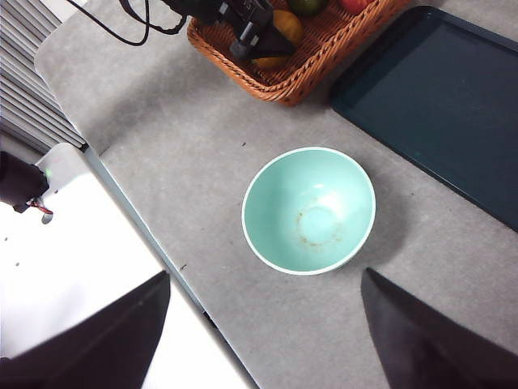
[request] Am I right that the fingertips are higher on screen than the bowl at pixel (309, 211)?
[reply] No.
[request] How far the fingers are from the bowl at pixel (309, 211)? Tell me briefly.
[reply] 25.8 cm.
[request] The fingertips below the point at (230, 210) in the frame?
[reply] Yes.
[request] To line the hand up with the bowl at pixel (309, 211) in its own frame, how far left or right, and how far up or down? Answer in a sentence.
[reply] You'd move 4.5 cm to the right and 8.1 cm down.
